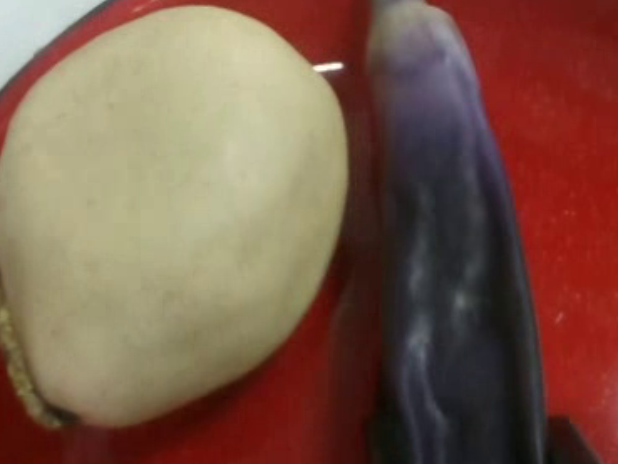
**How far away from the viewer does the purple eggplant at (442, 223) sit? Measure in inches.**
approximately 7.2 inches

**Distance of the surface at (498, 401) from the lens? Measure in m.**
approximately 0.169 meters

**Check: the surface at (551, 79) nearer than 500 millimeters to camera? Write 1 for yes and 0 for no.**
1

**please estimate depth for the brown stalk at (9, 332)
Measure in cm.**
approximately 20.2 centimeters

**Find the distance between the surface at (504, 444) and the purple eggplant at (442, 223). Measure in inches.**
approximately 1.6 inches

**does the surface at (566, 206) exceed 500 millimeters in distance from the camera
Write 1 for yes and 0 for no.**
0

